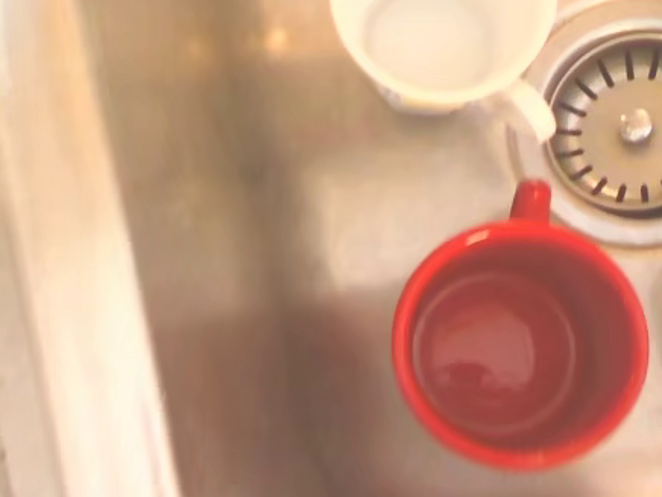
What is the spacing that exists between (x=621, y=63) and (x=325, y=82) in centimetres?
13.8

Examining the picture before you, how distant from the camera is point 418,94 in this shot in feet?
1.150

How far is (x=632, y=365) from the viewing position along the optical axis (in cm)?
33.2

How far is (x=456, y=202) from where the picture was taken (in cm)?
42.7

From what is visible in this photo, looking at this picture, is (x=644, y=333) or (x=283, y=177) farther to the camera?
(x=283, y=177)

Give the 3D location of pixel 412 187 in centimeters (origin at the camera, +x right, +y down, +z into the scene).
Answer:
(3.8, -2.9, 42.9)

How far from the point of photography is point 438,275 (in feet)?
1.198

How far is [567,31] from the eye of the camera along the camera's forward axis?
426 mm

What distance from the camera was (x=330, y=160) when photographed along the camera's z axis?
0.432 meters

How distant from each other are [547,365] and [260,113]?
178mm

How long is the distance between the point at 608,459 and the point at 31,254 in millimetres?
286

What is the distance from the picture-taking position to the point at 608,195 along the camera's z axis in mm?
421

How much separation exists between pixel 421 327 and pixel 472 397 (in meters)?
0.040

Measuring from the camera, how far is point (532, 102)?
35.3 cm

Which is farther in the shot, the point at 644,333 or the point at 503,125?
the point at 503,125

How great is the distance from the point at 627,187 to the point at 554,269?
0.229ft

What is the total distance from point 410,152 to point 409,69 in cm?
3.9

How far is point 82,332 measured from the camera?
0.236m

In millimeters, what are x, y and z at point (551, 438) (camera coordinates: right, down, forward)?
(90, 77, 366)

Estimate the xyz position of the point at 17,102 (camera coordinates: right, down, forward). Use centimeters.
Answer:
(-8.0, -3.7, 23.9)
